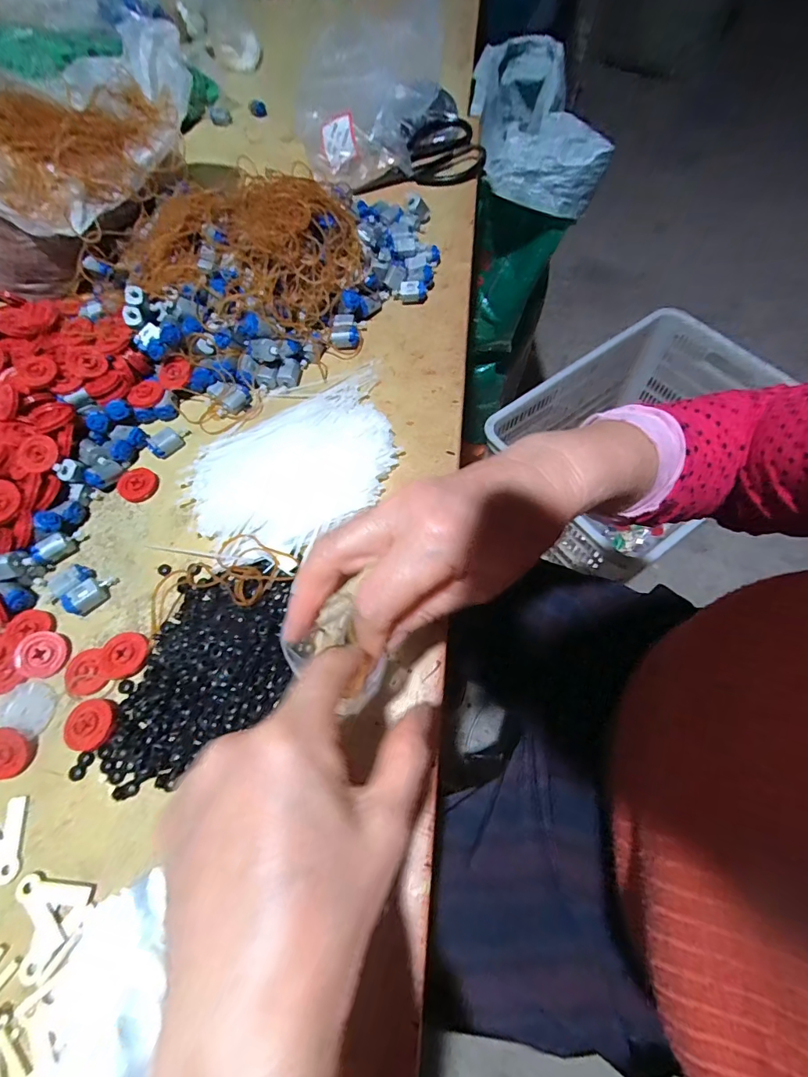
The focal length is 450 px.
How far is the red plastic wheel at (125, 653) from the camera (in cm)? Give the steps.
Edge pixels: (100, 650), (150, 650)
Real size across the line of sight ≈ 3.6 cm
Size in the image = 150 - 100 = 50 px
Distance = focal length * real size / size in the image = 450 * 3.6 / 50 = 32.4 cm
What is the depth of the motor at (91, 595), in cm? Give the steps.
Edge pixels: (67, 612), (112, 579)
Real size across the line of sight ≈ 4.4 cm
Size in the image = sqrt((112 - 67)^2 + (612 - 579)^2) = 56 px
Distance = focal length * real size / size in the image = 450 * 4.4 / 56 = 35.4 cm
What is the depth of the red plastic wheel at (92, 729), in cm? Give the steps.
Edge pixels: (89, 699), (89, 752)
Real size across the line of sight ≈ 3.6 cm
Size in the image = 752 - 699 = 53 px
Distance = focal length * real size / size in the image = 450 * 3.6 / 53 = 30.6 cm
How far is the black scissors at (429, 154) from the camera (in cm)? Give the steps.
Edge pixels: (355, 189), (475, 178)
Real size across the line of sight ≈ 16.0 cm
Size in the image = sqrt((475 - 355)^2 + (189 - 178)^2) = 121 px
Distance = focal length * real size / size in the image = 450 * 16.0 / 121 = 59.5 cm
